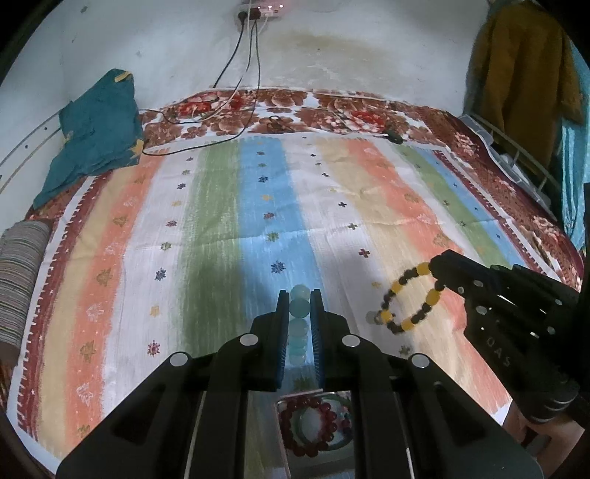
the spot at pixel (292, 436) distance from viewpoint (cm) = 17.9
Distance (the spot at pixel (350, 324), the spot at pixel (329, 335)) (cm) = 22.4
closer to camera (the spot at pixel (382, 160) vs the spot at pixel (431, 78)) = spot at pixel (382, 160)
the spot at pixel (350, 324) distance to camera (cm) = 28.8
depth of the spot at pixel (312, 79) (cm) = 78.0
